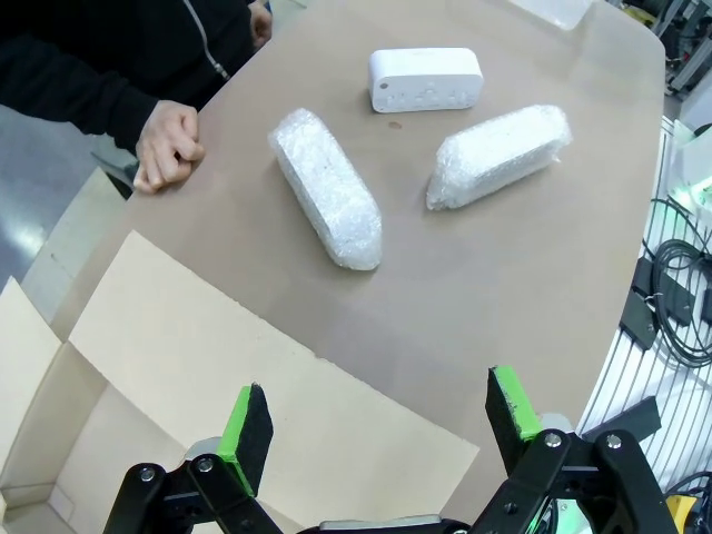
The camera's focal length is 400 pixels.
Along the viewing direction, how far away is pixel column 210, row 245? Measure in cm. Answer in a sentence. The range from the camera to pixel column 210, row 245 is 43.7 cm.
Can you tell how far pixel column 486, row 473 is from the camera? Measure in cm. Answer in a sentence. Measured from the camera, pixel column 486, row 473 is 36.3 cm away.
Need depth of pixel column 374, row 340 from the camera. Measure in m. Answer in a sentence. In camera coordinates, pixel column 374, row 340 has a depth of 0.405 m.
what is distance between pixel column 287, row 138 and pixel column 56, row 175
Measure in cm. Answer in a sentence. From pixel column 287, row 138 to pixel column 56, row 175 it is 174.2 cm.
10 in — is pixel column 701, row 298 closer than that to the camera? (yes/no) No.
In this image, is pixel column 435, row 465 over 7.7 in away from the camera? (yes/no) Yes.
